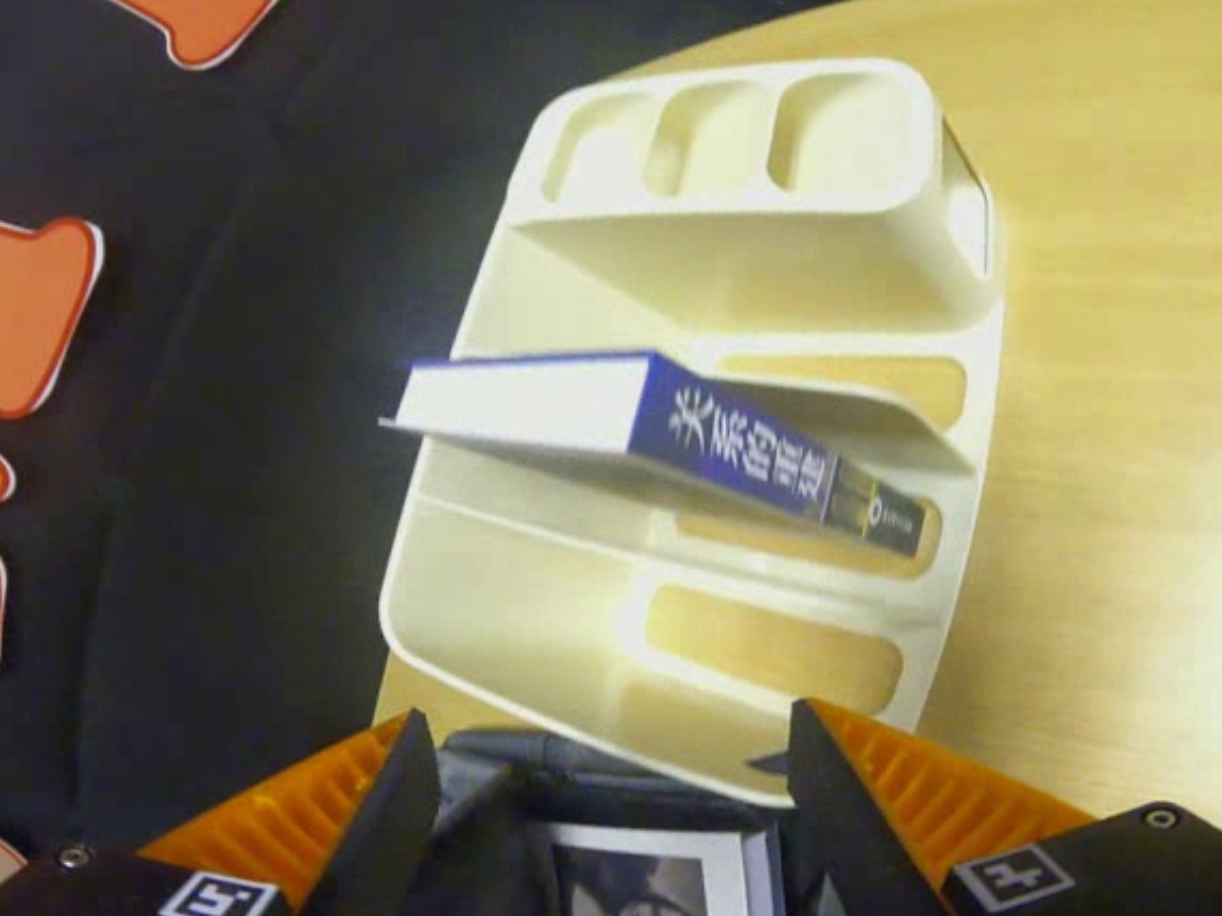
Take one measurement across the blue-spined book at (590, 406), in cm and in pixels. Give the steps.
True span ≈ 20.2 cm
Edges: (411, 362), (876, 478)
Span in the image = √((876 − 411)² + (478 − 362)²) = 479 px
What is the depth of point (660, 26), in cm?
75.7
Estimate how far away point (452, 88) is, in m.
0.62
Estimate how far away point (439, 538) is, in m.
0.35
